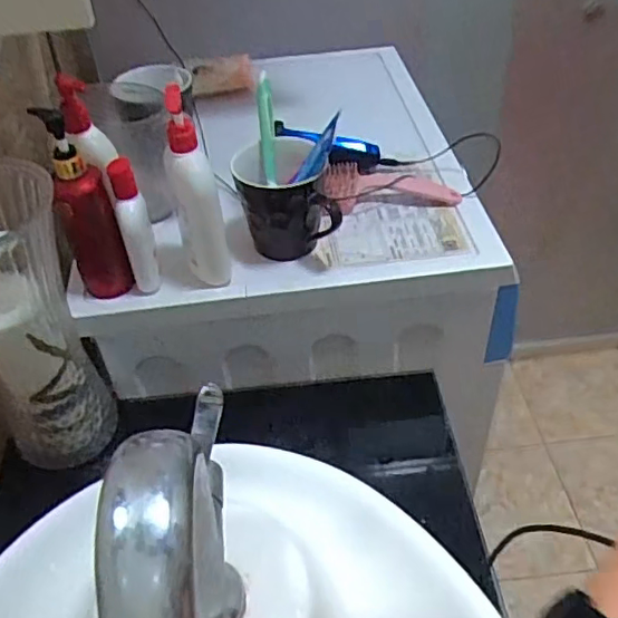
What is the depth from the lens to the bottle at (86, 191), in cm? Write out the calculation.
Edges: (46, 108), (115, 298)
Actual size parallel to the image plane: about 19.6 cm
Size in the image = sqrt((115 - 46)^2 + (298 - 108)^2) = 202 px
Focal length: about 660 px
Distance = focal length * actual size / size in the image = 660 * 19.6 / 202 = 64.0 cm
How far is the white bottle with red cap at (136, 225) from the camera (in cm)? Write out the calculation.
Edges: (116, 158), (153, 293)
Actual size parallel to the image plane: about 13.9 cm
Size in the image = sqrt((153 - 116)^2 + (293 - 158)^2) = 140 px
Distance = focal length * actual size / size in the image = 660 * 13.9 / 140 = 65.5 cm
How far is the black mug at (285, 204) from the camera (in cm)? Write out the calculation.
Edges: (259, 143), (298, 259)
Actual size parallel to the image plane: about 13.1 cm
Size in the image = sqrt((298 - 259)^2 + (259 - 143)^2) = 122 px
Distance = focal length * actual size / size in the image = 660 * 13.1 / 122 = 70.9 cm
